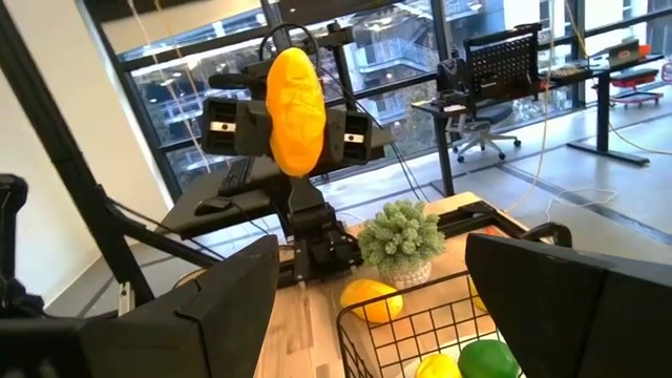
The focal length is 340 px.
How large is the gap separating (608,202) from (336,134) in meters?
2.648

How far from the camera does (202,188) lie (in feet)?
4.189

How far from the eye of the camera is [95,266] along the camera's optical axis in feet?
10.651

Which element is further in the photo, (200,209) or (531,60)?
(531,60)

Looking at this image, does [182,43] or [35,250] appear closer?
[35,250]

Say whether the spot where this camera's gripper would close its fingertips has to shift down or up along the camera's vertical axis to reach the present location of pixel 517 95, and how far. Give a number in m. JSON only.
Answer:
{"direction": "up", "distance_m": 0.658}

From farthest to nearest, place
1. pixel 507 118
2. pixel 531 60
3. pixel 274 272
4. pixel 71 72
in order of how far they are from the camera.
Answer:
pixel 507 118 → pixel 71 72 → pixel 531 60 → pixel 274 272

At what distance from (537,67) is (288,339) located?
2.439 m

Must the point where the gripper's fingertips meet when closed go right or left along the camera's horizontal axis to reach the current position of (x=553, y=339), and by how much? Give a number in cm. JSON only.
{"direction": "right", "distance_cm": 3.3}

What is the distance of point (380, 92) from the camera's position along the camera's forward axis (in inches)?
142.67

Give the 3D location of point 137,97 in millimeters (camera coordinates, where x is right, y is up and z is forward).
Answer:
(-2003, 903, 3281)

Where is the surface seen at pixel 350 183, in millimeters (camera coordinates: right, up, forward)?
(90, 70, 3737)

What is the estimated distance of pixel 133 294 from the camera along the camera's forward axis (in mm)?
632

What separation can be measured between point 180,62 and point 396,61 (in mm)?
2183

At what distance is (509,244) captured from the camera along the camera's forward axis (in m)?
0.085

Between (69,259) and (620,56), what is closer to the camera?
(620,56)

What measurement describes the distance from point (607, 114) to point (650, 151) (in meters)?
0.442

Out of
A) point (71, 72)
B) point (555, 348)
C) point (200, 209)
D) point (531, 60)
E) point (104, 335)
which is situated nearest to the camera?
point (104, 335)

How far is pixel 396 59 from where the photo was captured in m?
3.596

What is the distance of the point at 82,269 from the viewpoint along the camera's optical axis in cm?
304.5

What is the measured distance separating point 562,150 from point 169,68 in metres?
3.901

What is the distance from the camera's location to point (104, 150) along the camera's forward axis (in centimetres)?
305.8

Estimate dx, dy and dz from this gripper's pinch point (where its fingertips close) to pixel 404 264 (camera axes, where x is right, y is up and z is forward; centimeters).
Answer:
(8.8, -9.8, 42.1)

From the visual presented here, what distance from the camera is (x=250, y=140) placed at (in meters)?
0.354

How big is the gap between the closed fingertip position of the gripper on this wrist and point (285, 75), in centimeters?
26.0

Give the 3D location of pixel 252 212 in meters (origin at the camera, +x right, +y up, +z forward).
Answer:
(-0.270, -0.070, 1.023)

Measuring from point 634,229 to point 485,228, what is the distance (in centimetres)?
190.7
